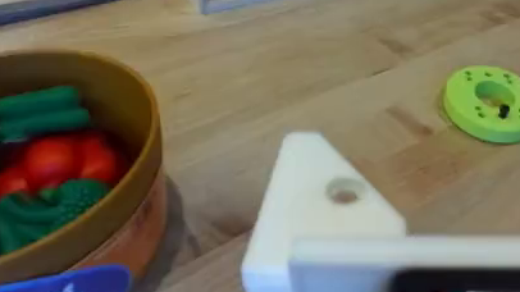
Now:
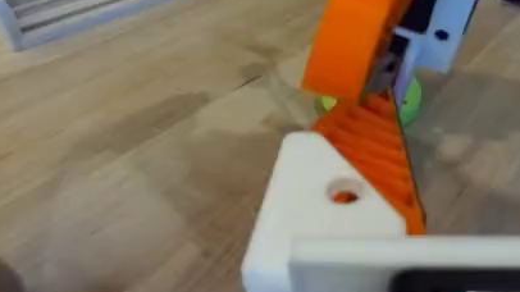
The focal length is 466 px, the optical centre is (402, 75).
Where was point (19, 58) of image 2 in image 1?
[203, 19]
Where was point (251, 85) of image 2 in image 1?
[381, 75]
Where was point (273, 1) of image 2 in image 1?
[411, 3]
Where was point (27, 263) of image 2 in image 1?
[188, 184]
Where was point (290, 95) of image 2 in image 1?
[414, 91]
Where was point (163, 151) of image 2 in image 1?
[301, 117]
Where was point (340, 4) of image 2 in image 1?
moved
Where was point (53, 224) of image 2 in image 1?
[210, 158]
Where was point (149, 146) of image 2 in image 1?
[290, 111]
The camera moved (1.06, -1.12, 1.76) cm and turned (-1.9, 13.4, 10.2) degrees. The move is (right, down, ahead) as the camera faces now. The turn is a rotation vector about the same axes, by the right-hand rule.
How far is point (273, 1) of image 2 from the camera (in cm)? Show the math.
Same point in image 1: (411, 3)
Lens distortion: small
Corrected for the turn = (411, 3) rotated by (1.9, -13.4, -10.2) degrees = (286, -6)
Disparity in x = 286 - 273 = 13 px
Pixels from centre = 286 - 402 = -116 px
Depth = (focal length × move right - pixels from centre × move ahead) / disparity = (466 × 1.06 - (-116) × 1.76) / 13 = (493.96 - (-204.16)) / 13 = 698.12 / 13 = 53.7 cm
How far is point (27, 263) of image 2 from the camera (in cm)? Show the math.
Same point in image 1: (188, 184)
Lens distortion: small
Corrected for the turn = (188, 184) rotated by (1.9, -13.4, -10.2) degrees = (67, 234)
Disparity in x = 67 - 27 = 40 px
Pixels from centre = 67 - 402 = -335 px
Depth = (focal length × move right - pixels from centre × move ahead) / disparity = (466 × 1.06 - (-335) × 1.76) / 40 = (493.96 - (-589.6)) / 40 = 1083.56 / 40 = 27.1 cm
